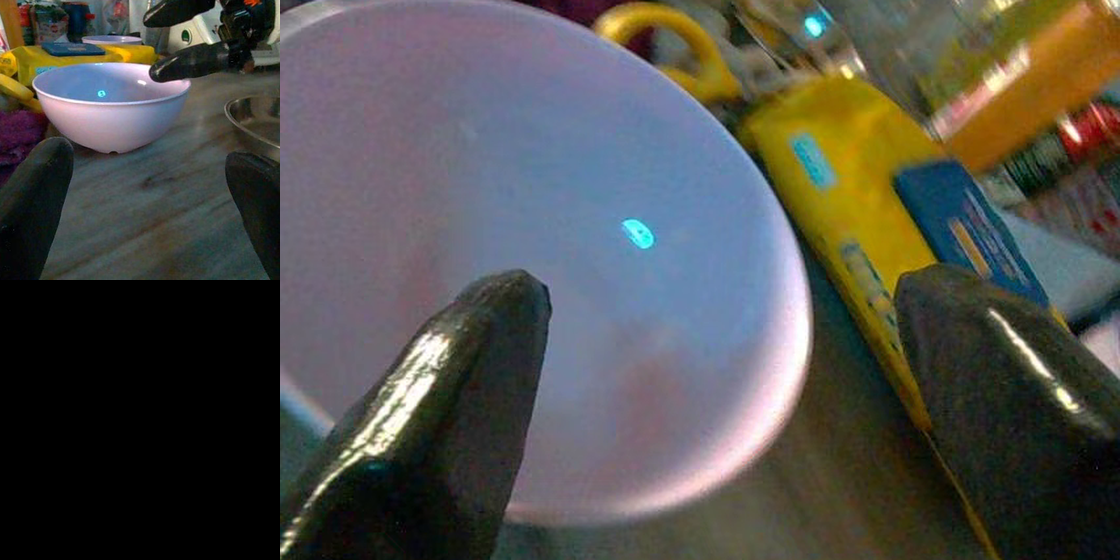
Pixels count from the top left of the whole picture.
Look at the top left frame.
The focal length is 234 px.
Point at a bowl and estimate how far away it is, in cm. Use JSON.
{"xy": [112, 105], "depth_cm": 15.6}
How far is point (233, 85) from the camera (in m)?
0.45
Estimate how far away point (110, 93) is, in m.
0.28
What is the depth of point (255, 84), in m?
0.47
